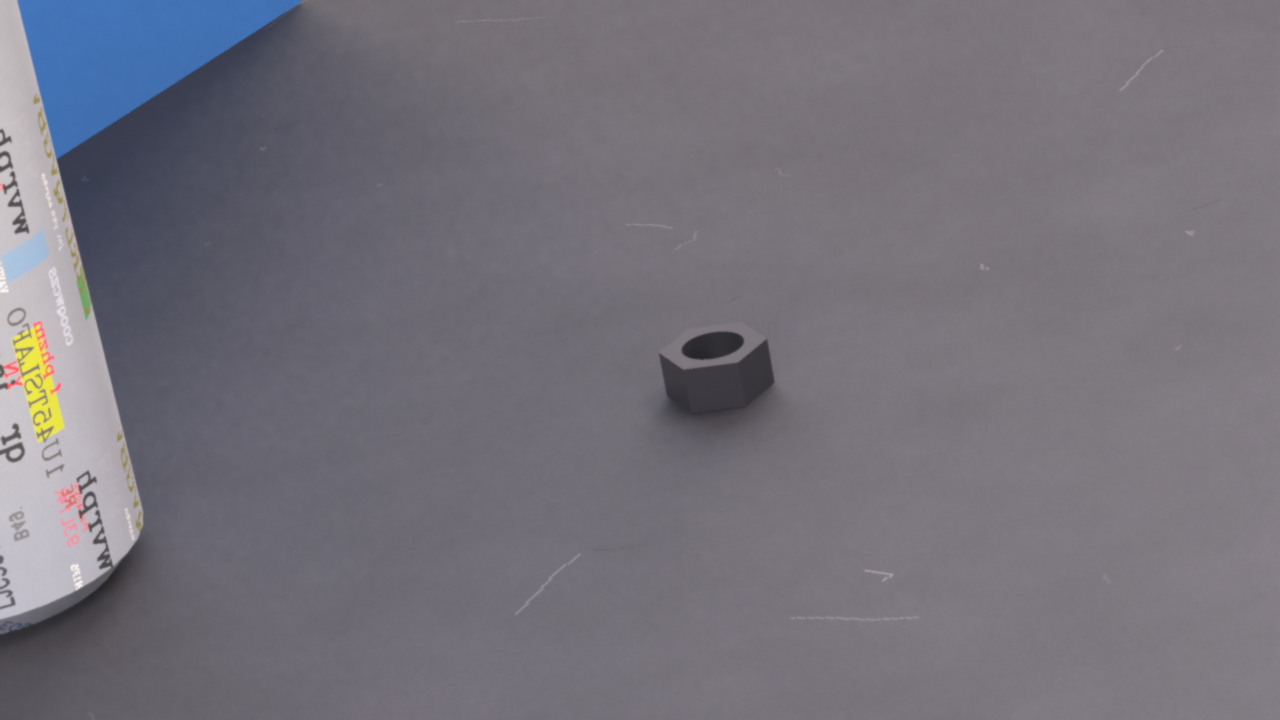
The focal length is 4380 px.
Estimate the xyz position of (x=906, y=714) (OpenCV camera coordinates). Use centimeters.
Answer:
(4.6, 6.1, 75.8)

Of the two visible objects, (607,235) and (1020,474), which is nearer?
(1020,474)

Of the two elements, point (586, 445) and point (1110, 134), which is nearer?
point (586, 445)

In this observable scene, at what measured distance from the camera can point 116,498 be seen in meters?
0.851

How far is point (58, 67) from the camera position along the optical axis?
3.517 feet

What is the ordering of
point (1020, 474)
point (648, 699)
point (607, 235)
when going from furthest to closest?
point (607, 235)
point (1020, 474)
point (648, 699)

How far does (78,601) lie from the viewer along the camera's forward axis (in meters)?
0.852

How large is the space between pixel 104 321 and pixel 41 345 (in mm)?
150

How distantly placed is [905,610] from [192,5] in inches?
15.07

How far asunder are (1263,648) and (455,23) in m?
0.411

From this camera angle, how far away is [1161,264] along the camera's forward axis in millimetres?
908

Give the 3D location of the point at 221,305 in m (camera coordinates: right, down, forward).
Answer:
(-0.093, -0.012, 0.974)

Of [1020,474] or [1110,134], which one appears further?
[1110,134]

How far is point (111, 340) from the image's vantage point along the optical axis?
967 mm

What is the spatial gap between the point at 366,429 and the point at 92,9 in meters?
0.219

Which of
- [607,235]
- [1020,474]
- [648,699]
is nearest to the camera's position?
[648,699]

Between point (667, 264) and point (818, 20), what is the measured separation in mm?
139

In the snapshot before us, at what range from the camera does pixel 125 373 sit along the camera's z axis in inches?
37.36

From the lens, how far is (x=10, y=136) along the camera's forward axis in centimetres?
81.4

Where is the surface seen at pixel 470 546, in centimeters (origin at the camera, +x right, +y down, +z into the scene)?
(-3.3, 3.6, 84.5)

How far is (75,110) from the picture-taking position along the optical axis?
1.079m

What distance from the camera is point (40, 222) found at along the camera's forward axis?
0.824m
